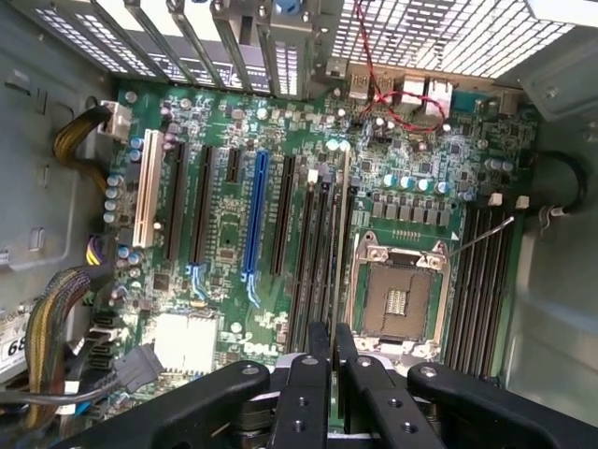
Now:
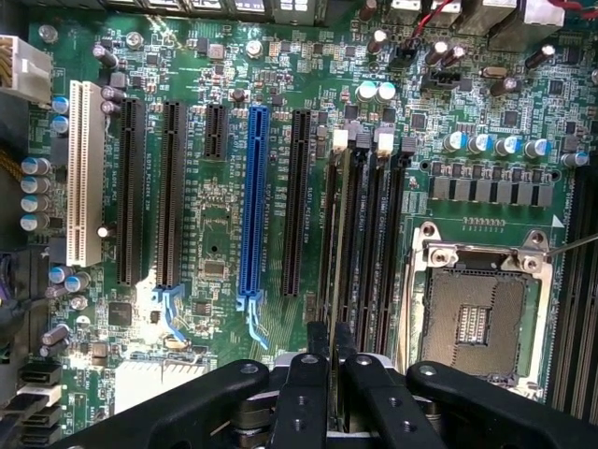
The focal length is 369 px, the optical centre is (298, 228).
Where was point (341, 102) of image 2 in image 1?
[316, 151]
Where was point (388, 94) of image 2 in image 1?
[345, 148]
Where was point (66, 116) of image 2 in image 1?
[139, 150]
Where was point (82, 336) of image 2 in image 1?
[134, 295]
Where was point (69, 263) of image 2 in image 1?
[134, 244]
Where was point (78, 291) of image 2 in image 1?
[136, 264]
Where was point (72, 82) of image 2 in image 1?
[146, 130]
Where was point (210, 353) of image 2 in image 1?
[220, 312]
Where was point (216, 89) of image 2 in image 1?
[236, 138]
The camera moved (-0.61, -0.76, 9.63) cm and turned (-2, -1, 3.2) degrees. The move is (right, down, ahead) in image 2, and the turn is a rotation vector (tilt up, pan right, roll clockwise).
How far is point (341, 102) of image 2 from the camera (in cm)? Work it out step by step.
In image 1: (316, 151)
Lens distortion: small
With the camera's turn undone = (316, 151) rotated by (2, 1, -3.2) degrees = (318, 136)
Shift in y = 136 - 102 = 34 px
Pixels from centre = 136 - 228 = -92 px
Depth = (focal length × move down - pixels from centre × move ahead) / shift = (369 × (-0.76) - (-92) × 9.63) / 34 = (-280.44 - (-885.96)) / 34 = 605.52 / 34 = 17.8 cm
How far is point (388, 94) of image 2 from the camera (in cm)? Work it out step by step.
In image 1: (345, 148)
Lens distortion: small
With the camera's turn undone = (345, 148) rotated by (2, 1, -3.2) degrees = (347, 131)
Shift in x = 347 - 388 = -41 px
Pixels from centre = 347 - 298 = 49 px
Depth = (focal length × move right - pixels from centre × move ahead) / shift = (369 × (-0.61) - 49 × 9.63) / (-41) = (-225.09 - 471.87) / (-41) = -696.96 / (-41) = 17.0 cm
